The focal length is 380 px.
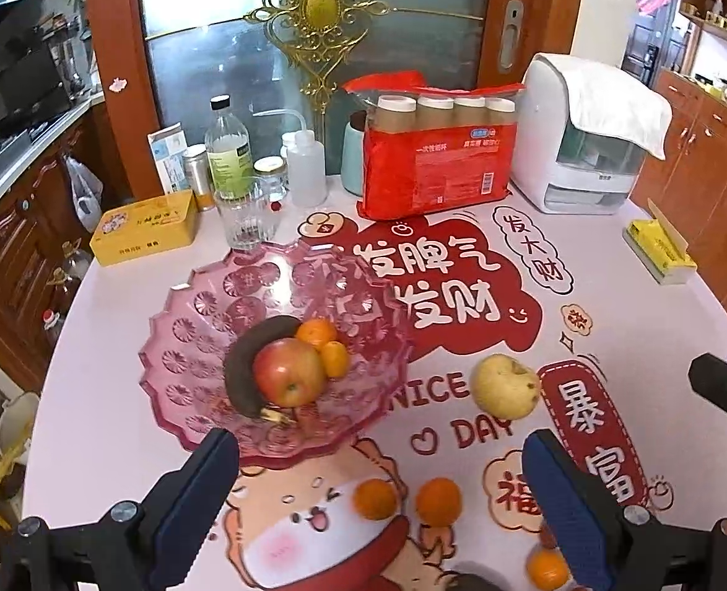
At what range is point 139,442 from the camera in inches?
13.44

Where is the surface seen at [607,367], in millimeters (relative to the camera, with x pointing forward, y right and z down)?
(419, 320, 87)

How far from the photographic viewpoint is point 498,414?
351 millimetres

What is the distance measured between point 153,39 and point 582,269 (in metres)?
0.826

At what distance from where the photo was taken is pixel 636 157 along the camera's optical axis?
22.49 inches

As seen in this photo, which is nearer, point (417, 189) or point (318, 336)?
point (318, 336)

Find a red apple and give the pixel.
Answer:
(289, 372)

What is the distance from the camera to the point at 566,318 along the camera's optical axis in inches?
18.67

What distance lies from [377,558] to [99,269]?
0.598 meters

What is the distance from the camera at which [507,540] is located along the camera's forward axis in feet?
0.925

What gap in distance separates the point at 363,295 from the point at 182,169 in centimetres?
44.8

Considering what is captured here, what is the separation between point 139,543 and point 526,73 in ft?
2.524

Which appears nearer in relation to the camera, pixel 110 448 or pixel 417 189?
pixel 110 448

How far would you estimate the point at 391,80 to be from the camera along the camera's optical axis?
0.490m

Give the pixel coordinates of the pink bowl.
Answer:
(193,344)

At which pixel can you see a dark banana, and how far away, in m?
(239, 369), 0.371 m

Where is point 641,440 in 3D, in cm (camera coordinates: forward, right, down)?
(34.5, 33.6, 16.6)

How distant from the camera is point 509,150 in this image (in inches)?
23.59

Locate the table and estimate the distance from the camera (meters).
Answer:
(657, 344), 0.446 meters

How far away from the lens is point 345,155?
0.629 metres

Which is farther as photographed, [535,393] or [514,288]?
[514,288]
